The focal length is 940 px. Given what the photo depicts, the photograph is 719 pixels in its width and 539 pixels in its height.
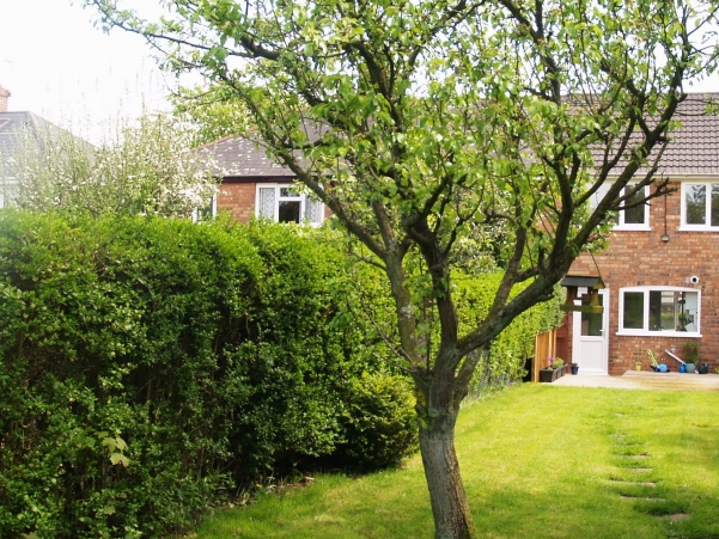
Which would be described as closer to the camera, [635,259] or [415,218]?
[415,218]

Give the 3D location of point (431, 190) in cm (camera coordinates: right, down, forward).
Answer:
(45, -50, 592)

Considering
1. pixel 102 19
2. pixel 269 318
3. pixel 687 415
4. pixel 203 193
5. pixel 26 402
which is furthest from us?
pixel 203 193

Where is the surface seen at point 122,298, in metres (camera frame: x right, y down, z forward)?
(-1.58, 0.19, 6.55)

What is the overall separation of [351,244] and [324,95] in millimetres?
1437

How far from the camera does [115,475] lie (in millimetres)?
6867

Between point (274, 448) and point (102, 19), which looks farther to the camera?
point (274, 448)

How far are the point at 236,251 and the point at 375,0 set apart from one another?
10.00ft

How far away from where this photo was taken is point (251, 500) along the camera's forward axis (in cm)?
889

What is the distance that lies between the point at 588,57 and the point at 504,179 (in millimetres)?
1088

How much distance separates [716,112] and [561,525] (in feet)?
12.3

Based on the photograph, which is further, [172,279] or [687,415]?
[687,415]

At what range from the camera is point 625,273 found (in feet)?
83.2

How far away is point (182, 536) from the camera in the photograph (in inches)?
302

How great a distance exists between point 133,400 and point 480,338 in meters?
2.53

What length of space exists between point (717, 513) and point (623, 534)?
52.1 inches

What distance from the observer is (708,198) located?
81.4ft

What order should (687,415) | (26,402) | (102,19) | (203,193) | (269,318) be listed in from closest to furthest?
(26,402) < (102,19) < (269,318) < (687,415) < (203,193)

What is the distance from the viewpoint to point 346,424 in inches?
400

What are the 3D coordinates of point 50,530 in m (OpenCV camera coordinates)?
(-1.86, 1.58, 5.94)

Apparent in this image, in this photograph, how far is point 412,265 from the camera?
906 cm

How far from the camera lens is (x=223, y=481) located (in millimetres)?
8366

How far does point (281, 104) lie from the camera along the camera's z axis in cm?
670
